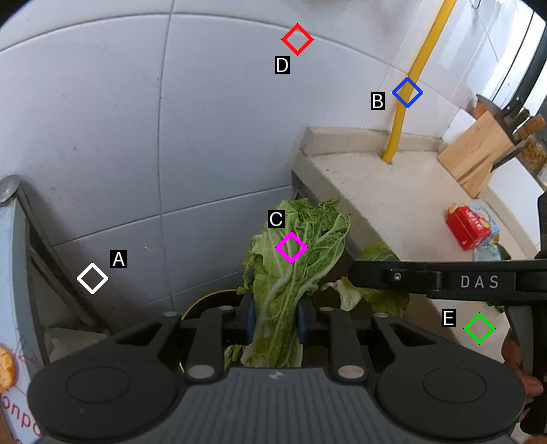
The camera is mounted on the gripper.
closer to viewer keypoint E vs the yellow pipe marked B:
keypoint E
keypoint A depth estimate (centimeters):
30.9
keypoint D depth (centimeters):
21.5
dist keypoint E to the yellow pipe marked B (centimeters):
39.6
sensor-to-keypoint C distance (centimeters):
13.9
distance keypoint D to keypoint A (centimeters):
41.9
